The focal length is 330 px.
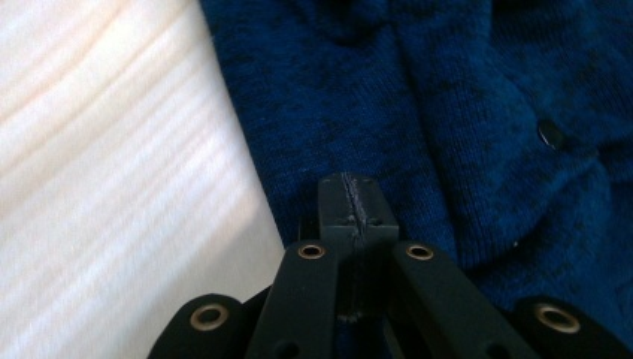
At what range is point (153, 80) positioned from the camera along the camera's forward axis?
0.119 m

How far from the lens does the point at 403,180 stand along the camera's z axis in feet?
0.334

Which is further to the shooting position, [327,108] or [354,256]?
[327,108]

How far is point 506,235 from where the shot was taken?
0.096m

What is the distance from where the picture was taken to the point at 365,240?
78 mm

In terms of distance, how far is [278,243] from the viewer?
109mm

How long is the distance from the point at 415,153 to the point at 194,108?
0.080m

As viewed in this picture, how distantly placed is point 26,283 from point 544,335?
132 mm

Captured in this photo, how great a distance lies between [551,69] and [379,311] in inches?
5.20

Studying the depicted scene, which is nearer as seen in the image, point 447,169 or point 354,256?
point 354,256

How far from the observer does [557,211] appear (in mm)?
106

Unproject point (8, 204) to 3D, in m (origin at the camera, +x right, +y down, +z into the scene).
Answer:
(-0.097, 0.008, 0.101)

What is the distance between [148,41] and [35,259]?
0.084 m

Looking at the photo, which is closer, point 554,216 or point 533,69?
point 554,216

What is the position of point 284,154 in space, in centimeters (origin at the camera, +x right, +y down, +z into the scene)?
(-1.0, -0.8, 10.3)

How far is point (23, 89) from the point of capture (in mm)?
111

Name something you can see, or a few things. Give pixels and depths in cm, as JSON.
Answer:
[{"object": "knit", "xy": [450, 97], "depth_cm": 10.9}]

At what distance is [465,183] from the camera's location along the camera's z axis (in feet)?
0.320
